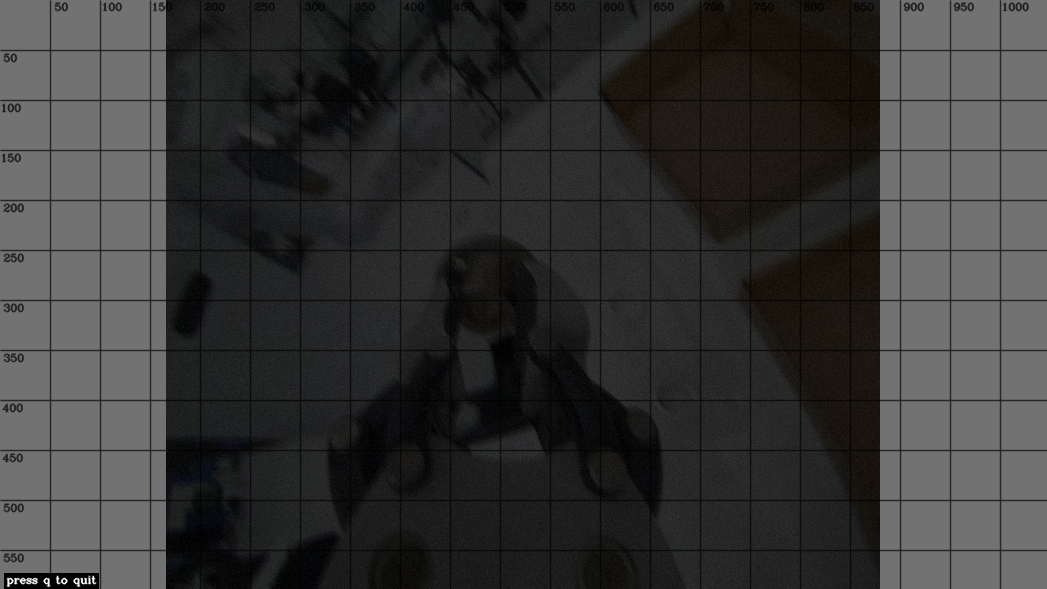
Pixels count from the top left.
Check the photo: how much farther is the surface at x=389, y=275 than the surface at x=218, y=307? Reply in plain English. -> Around 221.2 cm deeper.
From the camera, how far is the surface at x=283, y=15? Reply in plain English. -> I'd say 342.7 cm.
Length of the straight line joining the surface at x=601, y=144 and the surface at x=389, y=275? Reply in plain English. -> ~237.1 cm
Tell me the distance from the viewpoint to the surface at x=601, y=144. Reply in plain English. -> Roughly 47.9 cm.
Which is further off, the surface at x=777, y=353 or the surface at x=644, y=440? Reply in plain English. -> The surface at x=777, y=353 is deeper.
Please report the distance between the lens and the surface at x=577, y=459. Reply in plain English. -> It's about 6.0 cm away.
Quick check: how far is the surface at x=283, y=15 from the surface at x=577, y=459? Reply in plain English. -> 609.7 cm or so.
